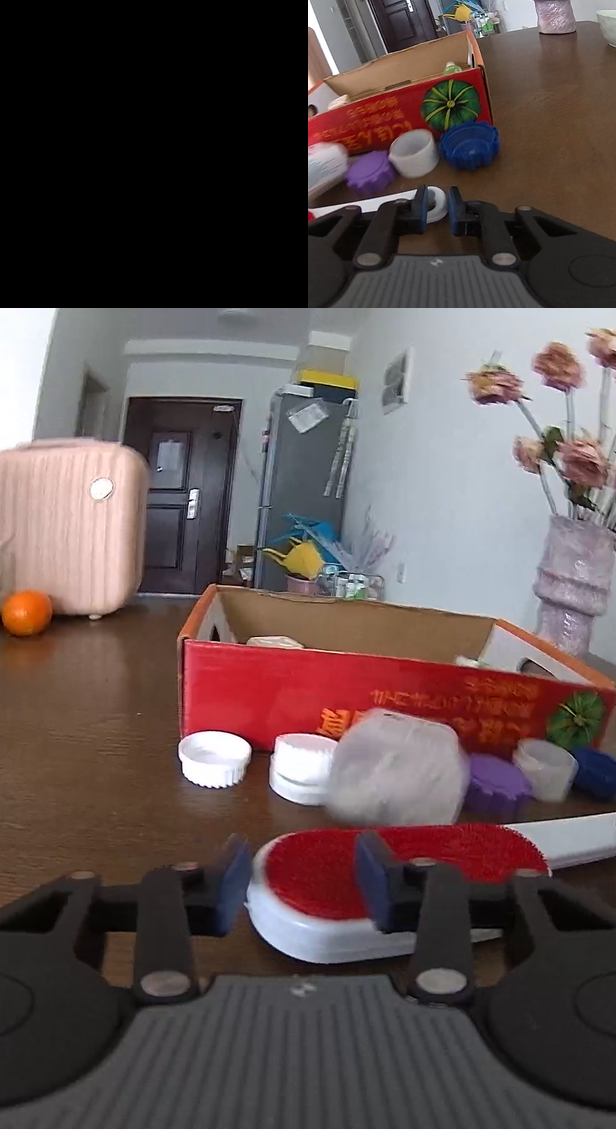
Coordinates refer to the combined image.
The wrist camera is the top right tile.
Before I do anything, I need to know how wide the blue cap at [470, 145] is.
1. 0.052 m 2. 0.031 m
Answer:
1.
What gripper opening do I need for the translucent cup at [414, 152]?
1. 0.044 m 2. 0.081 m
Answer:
1.
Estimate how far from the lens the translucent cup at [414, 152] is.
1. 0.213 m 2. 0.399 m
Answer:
1.
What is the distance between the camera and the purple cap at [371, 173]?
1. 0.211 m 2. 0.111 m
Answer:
1.
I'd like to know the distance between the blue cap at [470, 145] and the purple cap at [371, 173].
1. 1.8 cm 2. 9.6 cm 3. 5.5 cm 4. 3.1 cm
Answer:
2.
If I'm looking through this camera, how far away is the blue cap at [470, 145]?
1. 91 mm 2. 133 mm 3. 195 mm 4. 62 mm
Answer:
3.
